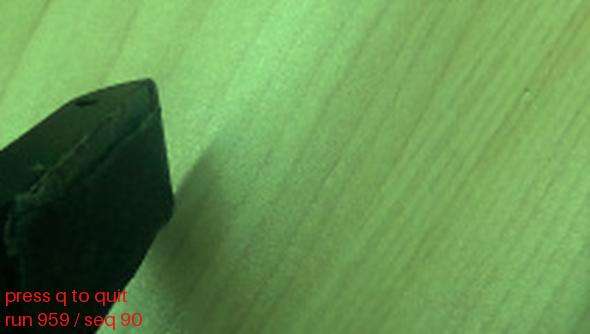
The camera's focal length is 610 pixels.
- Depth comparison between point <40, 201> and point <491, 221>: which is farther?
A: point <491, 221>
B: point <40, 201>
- A
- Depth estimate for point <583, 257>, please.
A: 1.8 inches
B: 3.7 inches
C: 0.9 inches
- B
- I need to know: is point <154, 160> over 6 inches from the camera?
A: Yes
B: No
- B
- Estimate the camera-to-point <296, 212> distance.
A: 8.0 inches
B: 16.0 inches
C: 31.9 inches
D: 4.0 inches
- D
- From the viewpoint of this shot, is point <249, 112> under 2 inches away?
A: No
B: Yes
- A
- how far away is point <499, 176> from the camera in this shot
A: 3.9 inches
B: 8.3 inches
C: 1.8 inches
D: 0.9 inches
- A
